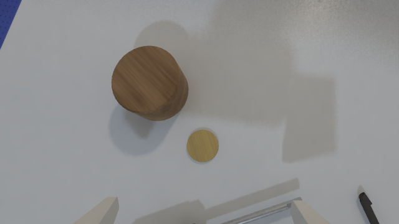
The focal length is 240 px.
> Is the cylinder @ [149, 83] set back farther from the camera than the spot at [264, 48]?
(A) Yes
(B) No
B
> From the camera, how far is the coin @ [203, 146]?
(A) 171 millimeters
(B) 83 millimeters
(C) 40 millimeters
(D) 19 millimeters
A
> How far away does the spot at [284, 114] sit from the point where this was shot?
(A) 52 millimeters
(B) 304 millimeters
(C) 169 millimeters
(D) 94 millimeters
C
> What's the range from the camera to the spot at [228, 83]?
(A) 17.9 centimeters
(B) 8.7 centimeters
A
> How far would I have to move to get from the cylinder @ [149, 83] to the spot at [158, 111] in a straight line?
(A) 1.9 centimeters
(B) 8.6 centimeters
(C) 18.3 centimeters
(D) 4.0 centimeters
A
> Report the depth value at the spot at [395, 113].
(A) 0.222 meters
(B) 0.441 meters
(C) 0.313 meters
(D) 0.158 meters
D
